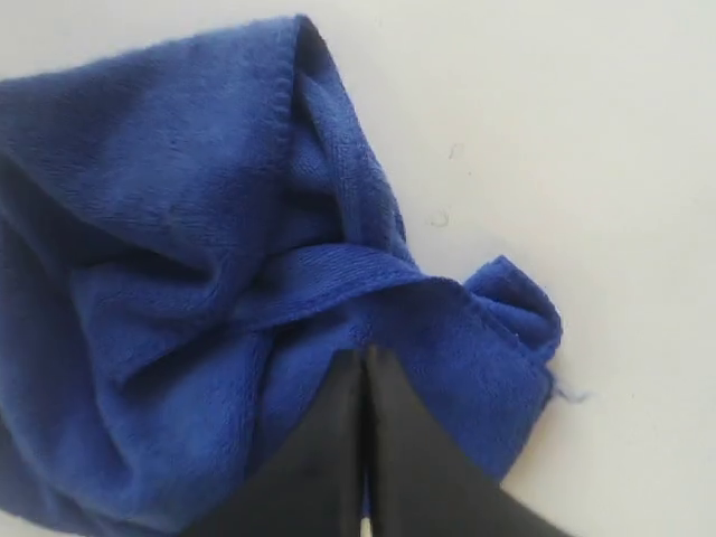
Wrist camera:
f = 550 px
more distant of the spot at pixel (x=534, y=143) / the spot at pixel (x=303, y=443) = The spot at pixel (x=534, y=143)
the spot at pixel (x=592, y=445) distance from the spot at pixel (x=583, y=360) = 3.4cm
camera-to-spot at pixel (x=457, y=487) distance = 6.9cm
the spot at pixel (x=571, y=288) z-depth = 22.6cm
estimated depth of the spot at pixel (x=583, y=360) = 22.4cm
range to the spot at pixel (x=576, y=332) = 22.5cm
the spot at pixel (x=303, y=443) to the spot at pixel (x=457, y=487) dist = 2.3cm
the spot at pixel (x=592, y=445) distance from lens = 22.3cm
